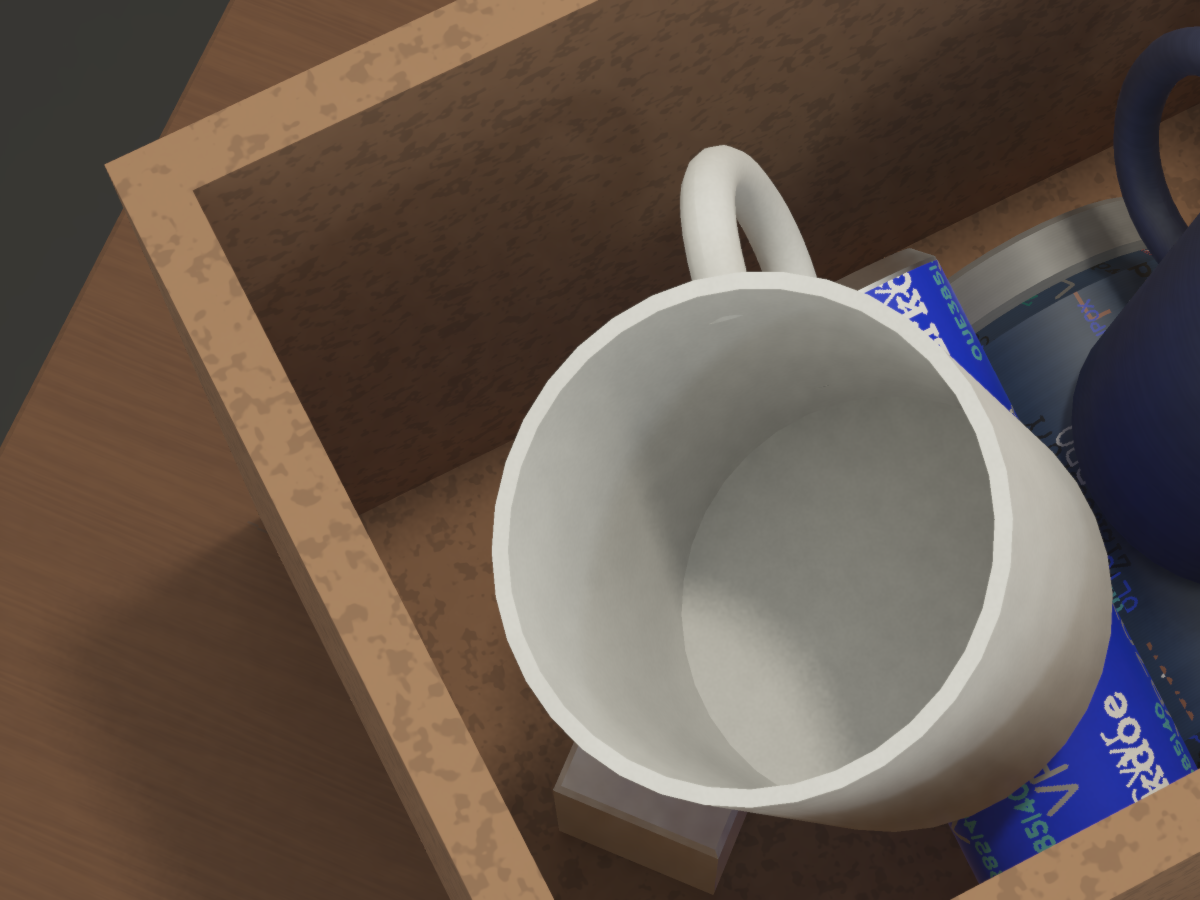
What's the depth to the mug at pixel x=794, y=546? 58.2 cm
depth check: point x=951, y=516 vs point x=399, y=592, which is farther Point x=399, y=592
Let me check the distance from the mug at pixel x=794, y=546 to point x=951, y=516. 3.3 cm
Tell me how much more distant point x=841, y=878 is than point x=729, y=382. 14.6 cm
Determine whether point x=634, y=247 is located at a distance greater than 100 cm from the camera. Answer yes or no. No
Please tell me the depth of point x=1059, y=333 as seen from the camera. 64.1 cm
